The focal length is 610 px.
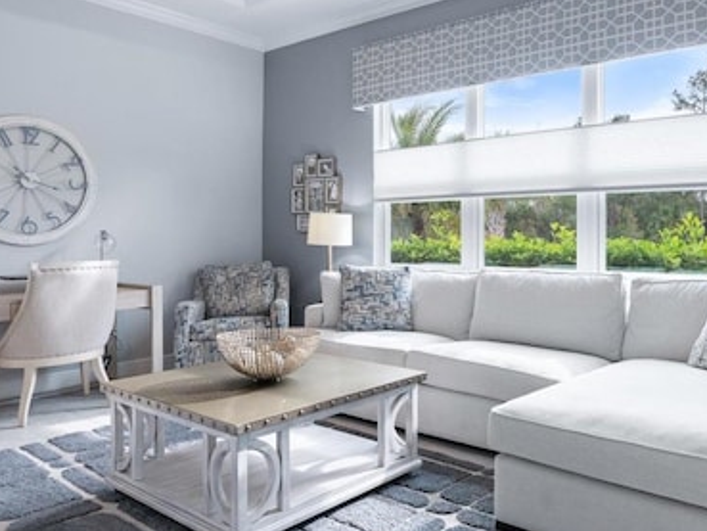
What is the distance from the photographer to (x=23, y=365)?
3.80 m

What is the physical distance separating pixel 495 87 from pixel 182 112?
2.59 m

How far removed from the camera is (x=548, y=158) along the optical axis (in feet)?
12.2

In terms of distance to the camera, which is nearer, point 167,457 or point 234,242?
point 167,457

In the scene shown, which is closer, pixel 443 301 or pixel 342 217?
pixel 443 301

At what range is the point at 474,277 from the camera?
3785 millimetres

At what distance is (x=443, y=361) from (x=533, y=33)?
213 cm

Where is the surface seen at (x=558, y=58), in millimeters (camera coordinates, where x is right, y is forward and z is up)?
(1253, 3510, 1268)

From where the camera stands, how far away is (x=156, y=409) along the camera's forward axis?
2442 mm

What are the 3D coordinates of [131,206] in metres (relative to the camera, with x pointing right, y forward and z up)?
(-1.64, 4.92, 0.46)

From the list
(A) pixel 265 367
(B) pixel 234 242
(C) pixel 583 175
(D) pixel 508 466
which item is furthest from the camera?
(B) pixel 234 242

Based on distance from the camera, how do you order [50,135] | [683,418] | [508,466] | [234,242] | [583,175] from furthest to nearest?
[234,242] → [50,135] → [583,175] → [508,466] → [683,418]

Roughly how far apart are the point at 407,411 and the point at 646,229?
5.76ft

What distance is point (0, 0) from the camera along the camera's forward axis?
4.25 metres

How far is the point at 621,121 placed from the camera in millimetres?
3386

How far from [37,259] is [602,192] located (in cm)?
377

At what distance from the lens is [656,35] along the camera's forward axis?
3.05 m

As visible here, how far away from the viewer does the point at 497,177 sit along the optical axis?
3999mm

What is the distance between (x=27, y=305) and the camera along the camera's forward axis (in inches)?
146

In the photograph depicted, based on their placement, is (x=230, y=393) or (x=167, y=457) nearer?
(x=230, y=393)

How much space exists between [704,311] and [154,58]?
171 inches

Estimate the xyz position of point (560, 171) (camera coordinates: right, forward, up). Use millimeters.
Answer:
(1305, 3658, 591)

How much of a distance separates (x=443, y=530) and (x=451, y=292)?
1.77m
